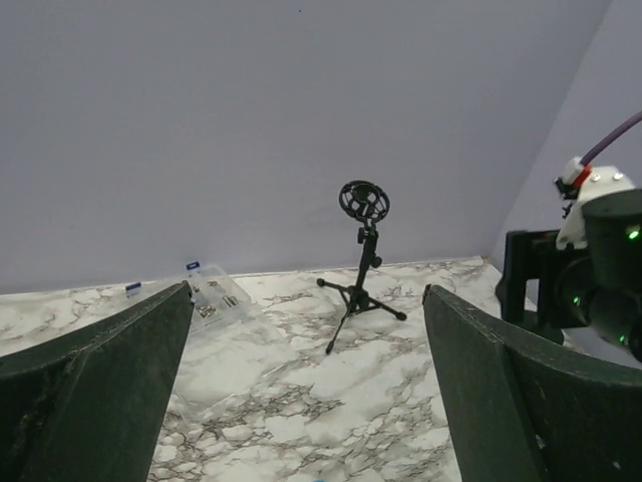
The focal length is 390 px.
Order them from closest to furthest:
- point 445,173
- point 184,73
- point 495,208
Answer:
point 184,73 → point 445,173 → point 495,208

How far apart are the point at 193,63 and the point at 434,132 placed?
1.569ft

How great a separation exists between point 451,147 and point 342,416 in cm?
58.5

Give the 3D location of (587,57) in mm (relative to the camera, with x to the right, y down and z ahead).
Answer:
(557, -397, 821)

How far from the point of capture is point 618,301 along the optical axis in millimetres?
298

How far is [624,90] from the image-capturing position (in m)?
0.762

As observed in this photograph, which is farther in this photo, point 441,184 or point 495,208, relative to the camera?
point 495,208

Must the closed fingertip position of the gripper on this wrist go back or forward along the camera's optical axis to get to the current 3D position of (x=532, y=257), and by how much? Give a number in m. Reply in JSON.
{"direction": "forward", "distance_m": 0.240}

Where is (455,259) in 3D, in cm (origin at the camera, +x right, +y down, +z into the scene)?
(34.8, 3.6, 103.4)

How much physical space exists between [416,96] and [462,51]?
4.53 inches

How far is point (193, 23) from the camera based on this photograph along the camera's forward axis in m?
0.562

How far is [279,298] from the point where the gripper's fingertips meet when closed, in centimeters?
64.5

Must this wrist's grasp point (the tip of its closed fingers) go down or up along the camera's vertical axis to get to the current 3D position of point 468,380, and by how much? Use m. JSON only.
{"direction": "down", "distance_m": 0.017}

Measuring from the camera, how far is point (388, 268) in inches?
37.08

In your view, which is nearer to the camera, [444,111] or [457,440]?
[457,440]

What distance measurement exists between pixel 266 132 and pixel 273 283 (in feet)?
1.011

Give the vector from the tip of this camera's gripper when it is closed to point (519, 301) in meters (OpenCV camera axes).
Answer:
(0.210, 0.040, 0.258)

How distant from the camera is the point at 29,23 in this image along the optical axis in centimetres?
50.1

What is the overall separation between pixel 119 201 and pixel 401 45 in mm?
554

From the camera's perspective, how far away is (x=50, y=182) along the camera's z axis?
0.608m

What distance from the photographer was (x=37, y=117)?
0.557 meters

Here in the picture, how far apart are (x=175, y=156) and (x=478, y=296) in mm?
713

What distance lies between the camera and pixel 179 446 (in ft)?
1.668

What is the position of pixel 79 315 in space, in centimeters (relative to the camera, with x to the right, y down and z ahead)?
(-41.4, 11.9, 66.0)

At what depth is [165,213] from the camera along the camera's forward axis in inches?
27.59

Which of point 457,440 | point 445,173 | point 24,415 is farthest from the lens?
point 445,173
